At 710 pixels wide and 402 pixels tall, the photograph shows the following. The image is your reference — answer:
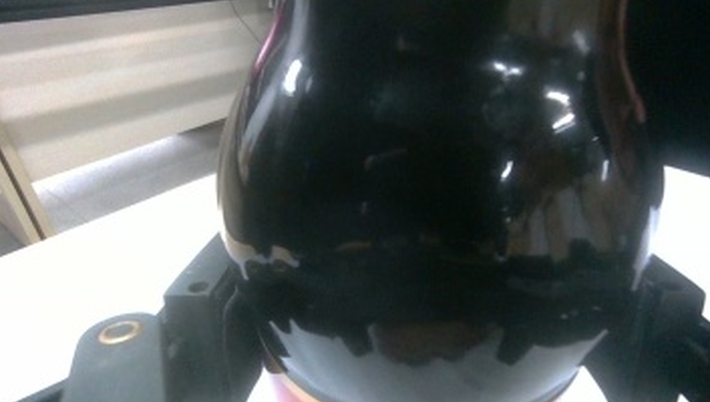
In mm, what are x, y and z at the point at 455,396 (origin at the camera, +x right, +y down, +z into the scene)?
(15, 30, 64)

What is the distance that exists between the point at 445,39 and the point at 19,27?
1.401 m

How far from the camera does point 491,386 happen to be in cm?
6.3

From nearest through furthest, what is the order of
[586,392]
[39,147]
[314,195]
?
[314,195] < [586,392] < [39,147]

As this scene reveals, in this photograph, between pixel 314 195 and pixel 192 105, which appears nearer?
pixel 314 195

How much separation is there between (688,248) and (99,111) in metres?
1.441

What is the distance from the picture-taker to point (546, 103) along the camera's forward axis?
0.051 meters

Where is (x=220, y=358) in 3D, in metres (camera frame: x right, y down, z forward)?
(-0.023, 0.027, 0.074)

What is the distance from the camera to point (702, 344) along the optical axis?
69 millimetres

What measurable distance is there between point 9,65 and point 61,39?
0.453 feet

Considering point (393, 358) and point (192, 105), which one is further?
point (192, 105)

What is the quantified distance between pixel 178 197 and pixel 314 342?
364 millimetres

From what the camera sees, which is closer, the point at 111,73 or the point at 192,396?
the point at 192,396

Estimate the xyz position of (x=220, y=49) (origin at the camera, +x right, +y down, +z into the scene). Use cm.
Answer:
(-46.8, -52.9, 155.1)

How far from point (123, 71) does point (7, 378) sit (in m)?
1.304

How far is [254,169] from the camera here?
0.062 metres

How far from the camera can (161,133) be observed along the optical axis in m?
1.490

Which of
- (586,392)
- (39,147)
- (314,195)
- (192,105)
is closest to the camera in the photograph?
(314,195)

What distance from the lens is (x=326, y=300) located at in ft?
0.197

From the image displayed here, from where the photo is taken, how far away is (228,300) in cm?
7.8

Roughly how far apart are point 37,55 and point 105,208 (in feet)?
1.889

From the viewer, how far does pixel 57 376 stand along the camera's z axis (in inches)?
8.65

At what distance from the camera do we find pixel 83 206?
156.4 centimetres
